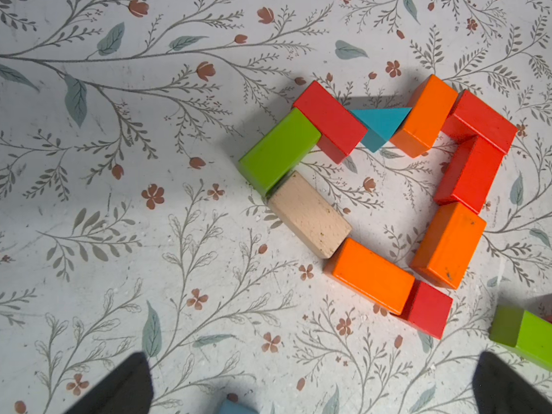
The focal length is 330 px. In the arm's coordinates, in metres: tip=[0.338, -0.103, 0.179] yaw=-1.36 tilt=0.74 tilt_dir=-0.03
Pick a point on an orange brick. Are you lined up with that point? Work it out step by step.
Orange brick: pixel (456, 227)
Spot straight below the gripper: (266, 308)
Error right in the image ≈ 0.148 m
Error up in the image ≈ 0.055 m
Image right, in the arm's axes = (cos(yaw), sin(yaw)) = (cos(-1.36), sin(-1.36)) = (0.209, -0.978)
Image up, in the arm's axes = (-sin(yaw), cos(yaw)) = (0.978, 0.209)
Move = error right × image right + error up × image up = 0.148 × (0.209, -0.978) + 0.055 × (0.978, 0.209) = (0.085, -0.133) m
New position = tip + move = (0.338, -0.103) + (0.085, -0.133) = (0.423, -0.236) m
Length of the move = √(0.085² + (-0.133)²) = 0.158 m
Lined up (within 0.02 m)? 0.158 ≥ 0.02, so no
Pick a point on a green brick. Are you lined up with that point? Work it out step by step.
Green brick: pixel (522, 332)
Spot straight below the gripper: (266, 308)
Error right in the image ≈ 0.197 m
Error up in the image ≈ -0.020 m
Image right, in the arm's axes = (cos(yaw), sin(yaw)) = (cos(-1.36), sin(-1.36)) = (0.209, -0.978)
Image up, in the arm's axes = (-sin(yaw), cos(yaw)) = (0.978, 0.209)
Move = error right × image right + error up × image up = 0.197 × (0.209, -0.978) + (-0.020) × (0.978, 0.209) = (0.022, -0.197) m
New position = tip + move = (0.338, -0.103) + (0.022, -0.197) = (0.360, -0.300) m
Length of the move = √(0.022² + (-0.197)²) = 0.198 m
Lined up (within 0.02 m)? 0.198 ≥ 0.02, so no
